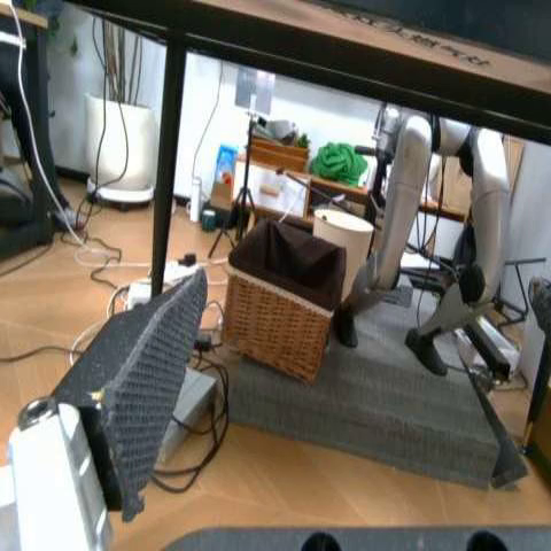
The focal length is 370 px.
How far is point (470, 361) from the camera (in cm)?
152.3
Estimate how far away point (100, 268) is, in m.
1.654
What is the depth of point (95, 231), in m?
2.006
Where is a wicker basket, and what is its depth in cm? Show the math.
Location: (273, 326)
Endpoints: (226, 306), (324, 348)
Size in pixels = √((324 - 226)² + (348 - 306)²) = 107 px
Actual size ≈ 29.2 cm
Depth = focal length · actual size / size in pixels = 370 · 29.2 / 107 = 101.0 cm
